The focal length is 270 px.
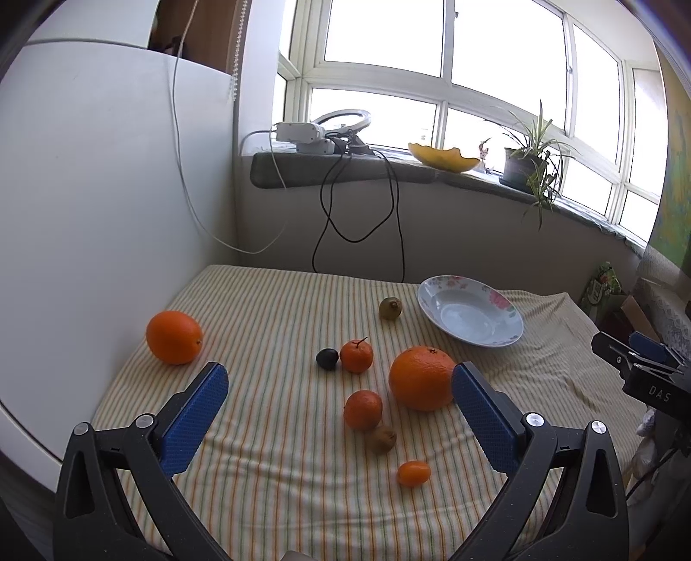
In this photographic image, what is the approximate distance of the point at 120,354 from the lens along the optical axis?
24.6 centimetres

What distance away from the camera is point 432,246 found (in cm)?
62.8

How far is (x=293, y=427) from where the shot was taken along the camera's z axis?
0.223 metres

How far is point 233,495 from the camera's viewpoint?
0.153 meters

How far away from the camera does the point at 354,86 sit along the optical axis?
99.8cm

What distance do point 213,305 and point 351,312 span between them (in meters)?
0.207

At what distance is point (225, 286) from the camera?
0.409 meters

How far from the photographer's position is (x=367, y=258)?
2.125 ft

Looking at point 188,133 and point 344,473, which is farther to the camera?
point 188,133

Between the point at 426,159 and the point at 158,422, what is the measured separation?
665mm

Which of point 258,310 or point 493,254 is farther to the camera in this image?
point 493,254

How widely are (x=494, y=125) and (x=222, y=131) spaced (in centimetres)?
134.5

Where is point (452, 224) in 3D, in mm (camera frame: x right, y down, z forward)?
(273, -153, 594)

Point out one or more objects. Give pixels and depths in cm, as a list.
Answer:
- large orange [421,379]: 22.5 cm
- kumquat [413,474]: 17.0 cm
- stem [361,341]: 28.6 cm
- dark plum [327,358]: 28.9 cm
- brownish kiwi [381,439]: 19.7 cm

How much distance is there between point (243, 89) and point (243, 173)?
0.215 m

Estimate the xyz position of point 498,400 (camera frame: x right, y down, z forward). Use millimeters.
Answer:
(53, 38, 72)

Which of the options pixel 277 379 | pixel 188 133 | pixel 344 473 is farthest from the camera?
pixel 188 133

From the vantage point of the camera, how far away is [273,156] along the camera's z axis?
52.9 cm
